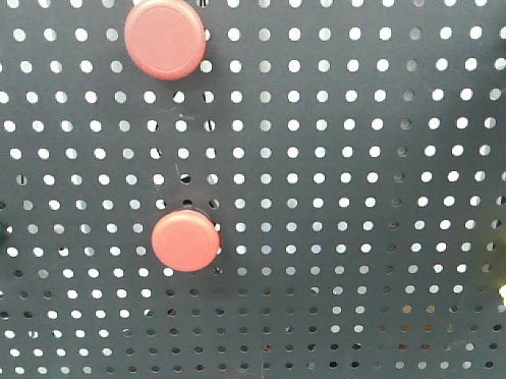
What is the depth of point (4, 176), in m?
0.29
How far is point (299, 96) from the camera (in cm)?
27.6
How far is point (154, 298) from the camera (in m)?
0.33
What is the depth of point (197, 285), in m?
0.33
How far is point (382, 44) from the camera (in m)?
0.27
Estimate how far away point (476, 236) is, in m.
0.32
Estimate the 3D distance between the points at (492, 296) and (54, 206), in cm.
28.8
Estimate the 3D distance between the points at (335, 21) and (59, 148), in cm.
16.8
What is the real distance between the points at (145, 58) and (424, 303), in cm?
23.0
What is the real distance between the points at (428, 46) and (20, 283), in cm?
28.6
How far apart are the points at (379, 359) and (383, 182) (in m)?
0.13
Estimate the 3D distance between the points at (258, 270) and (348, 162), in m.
0.09
